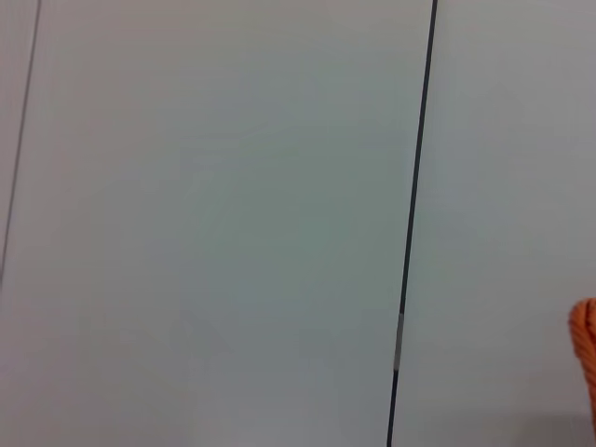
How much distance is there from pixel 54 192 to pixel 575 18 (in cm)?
51.6

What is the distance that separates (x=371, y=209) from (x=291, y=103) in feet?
0.414

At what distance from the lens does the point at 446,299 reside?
493mm

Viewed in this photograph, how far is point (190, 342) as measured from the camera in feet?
1.794

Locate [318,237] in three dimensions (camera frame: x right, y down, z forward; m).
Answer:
(0.025, 0.010, 0.523)

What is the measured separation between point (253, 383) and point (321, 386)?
2.53 inches

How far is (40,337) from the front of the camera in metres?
0.588

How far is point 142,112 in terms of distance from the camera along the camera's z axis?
574 mm

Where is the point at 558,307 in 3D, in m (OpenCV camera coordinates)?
(0.219, 0.067, 0.471)

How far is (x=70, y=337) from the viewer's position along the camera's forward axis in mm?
579

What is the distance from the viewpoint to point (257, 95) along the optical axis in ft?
1.790

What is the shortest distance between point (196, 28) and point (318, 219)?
229 mm

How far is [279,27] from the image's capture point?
21.46 inches

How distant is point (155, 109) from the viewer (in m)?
0.571

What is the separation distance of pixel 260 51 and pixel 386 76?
0.410 feet

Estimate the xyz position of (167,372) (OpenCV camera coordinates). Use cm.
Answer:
(-12.0, 14.2, 55.1)

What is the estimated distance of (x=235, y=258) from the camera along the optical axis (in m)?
0.541

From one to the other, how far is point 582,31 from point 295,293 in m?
0.332
